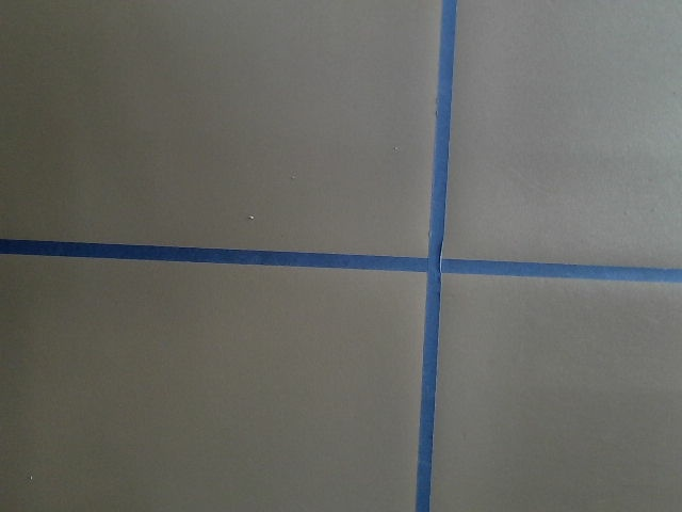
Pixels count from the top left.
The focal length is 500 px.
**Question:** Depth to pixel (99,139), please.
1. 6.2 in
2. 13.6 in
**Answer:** 2

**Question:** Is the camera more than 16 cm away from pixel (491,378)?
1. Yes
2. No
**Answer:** 1

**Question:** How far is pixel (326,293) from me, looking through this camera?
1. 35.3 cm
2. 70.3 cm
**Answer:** 1

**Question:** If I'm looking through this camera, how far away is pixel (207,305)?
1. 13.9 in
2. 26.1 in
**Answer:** 1

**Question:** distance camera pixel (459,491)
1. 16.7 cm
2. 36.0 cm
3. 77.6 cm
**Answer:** 2

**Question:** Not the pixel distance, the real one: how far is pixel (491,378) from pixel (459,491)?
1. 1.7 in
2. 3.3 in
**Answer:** 2

